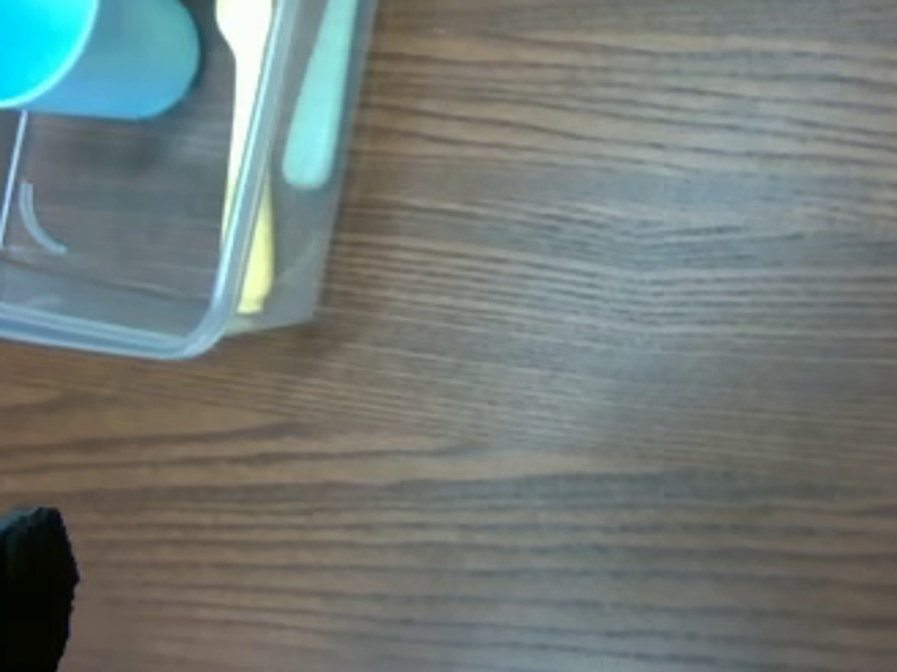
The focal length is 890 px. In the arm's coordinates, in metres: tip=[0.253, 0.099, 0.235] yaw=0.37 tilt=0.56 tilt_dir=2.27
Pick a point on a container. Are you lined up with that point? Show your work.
Container: pixel (23, 226)
Where the gripper would land: (613, 391)
Gap right in the picture ≈ -0.262 m
Gap up in the picture ≈ 0.065 m
Picture right, in the arm's axes = (cos(yaw), sin(yaw)) = (cos(0.37), sin(0.37)) = (0.932, 0.362)
Picture up, in the arm's axes = (-sin(yaw), cos(yaw)) = (-0.362, 0.932)
Move = gap right × picture right + gap up × picture up = -0.262 × (0.932, 0.362) + 0.065 × (-0.362, 0.932) = (-0.268, -0.034) m
Target = tip + move = (0.253, 0.099) + (-0.268, -0.034) = (-0.015, 0.065) m
Length of the move = √((-0.268)² + (-0.034)²) = 0.270 m
Lined up (within 0.02 m)? 0.270 ≥ 0.02, so no
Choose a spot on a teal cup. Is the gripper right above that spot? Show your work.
Teal cup: pixel (100, 45)
Where the gripper would land: (613, 391)
Gap right in the picture ≈ -0.171 m
Gap up in the picture ≈ 0.119 m
Picture right, in the arm's axes = (cos(yaw), sin(yaw)) = (cos(0.37), sin(0.37)) = (0.932, 0.362)
Picture up, in the arm's axes = (-sin(yaw), cos(yaw)) = (-0.362, 0.932)
Move = gap right × picture right + gap up × picture up = -0.171 × (0.932, 0.362) + 0.119 × (-0.362, 0.932) = (-0.202, 0.049) m
Target = tip + move = (0.253, 0.099) + (-0.202, 0.049) = (0.051, 0.148) m
Length of the move = √((-0.202)² + 0.049²) = 0.208 m
Lined up (within 0.02 m)? 0.208 ≥ 0.02, so no
